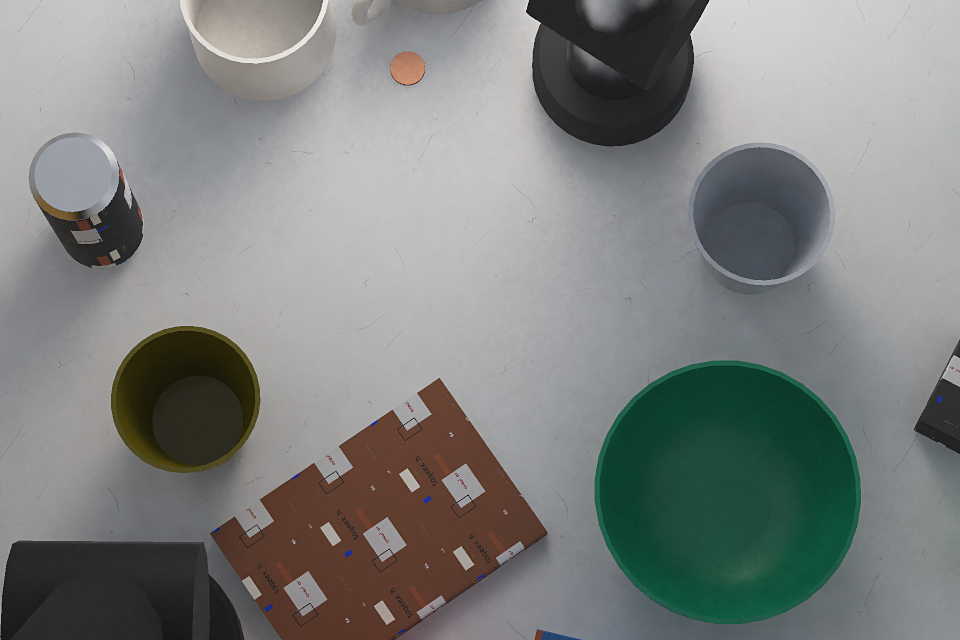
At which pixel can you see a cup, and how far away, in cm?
(760,216), 183.6 cm

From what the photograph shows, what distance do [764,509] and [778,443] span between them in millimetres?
41

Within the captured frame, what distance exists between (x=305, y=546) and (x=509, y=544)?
0.124 meters

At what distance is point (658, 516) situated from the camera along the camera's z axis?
70.67 inches

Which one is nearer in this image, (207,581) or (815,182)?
(207,581)

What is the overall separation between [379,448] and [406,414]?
0.088 ft

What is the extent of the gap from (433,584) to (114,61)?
39.2cm

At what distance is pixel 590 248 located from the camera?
1836mm

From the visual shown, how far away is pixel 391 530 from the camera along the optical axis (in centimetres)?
178.9

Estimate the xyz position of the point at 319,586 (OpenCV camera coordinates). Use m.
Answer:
(-0.098, 0.162, 1.782)

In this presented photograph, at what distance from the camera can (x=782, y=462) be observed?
179.8cm

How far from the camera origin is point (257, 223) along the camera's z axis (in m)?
1.841

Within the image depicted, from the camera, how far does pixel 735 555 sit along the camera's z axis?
1.791 metres

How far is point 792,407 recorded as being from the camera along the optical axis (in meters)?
1.776

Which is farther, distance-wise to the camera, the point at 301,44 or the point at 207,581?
the point at 301,44

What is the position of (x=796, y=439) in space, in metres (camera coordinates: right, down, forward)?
(0.193, 0.073, 1.788)

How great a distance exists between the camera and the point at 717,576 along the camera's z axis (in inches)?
70.31
